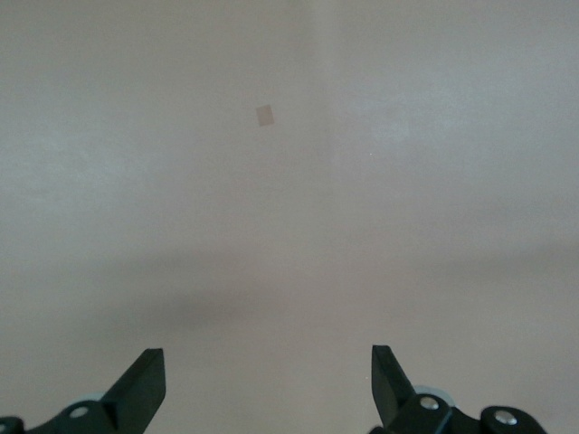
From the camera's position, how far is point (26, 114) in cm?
55.3

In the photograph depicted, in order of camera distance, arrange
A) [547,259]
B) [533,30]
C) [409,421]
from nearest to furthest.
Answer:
[409,421] → [533,30] → [547,259]

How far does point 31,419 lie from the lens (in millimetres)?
613

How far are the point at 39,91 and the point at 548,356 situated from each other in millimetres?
952

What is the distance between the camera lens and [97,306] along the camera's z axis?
59.0cm

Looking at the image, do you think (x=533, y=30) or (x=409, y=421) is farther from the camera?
(x=533, y=30)

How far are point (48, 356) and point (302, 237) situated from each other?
19.14 inches

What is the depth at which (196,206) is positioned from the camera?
57.1 centimetres

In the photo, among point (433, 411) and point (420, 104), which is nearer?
point (433, 411)

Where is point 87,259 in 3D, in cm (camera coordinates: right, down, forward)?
(-34.2, 6.5, 58.1)

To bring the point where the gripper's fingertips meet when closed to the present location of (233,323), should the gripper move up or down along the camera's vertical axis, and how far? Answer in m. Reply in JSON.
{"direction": "down", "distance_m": 0.111}

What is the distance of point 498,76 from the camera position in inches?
21.49

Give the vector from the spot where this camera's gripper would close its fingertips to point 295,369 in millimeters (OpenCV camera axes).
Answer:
(16, 194, 439)

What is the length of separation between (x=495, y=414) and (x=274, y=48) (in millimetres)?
555

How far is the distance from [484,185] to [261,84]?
39.4 centimetres

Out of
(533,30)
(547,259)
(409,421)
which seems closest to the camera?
(409,421)

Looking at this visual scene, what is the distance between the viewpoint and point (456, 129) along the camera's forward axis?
1.823ft

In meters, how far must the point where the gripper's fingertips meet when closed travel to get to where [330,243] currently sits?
0.421

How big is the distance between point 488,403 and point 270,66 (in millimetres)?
681

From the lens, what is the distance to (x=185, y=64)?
54.4 cm

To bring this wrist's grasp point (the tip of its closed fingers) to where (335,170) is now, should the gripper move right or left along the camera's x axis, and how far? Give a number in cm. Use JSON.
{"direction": "right", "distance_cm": 7.9}

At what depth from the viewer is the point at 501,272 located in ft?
1.913

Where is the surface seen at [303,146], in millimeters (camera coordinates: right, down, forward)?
(18, -119, 559)

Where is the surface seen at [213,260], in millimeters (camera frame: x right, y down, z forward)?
(-131, 66, 581)

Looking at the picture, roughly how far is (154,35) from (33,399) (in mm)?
649

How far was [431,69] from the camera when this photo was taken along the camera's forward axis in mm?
545
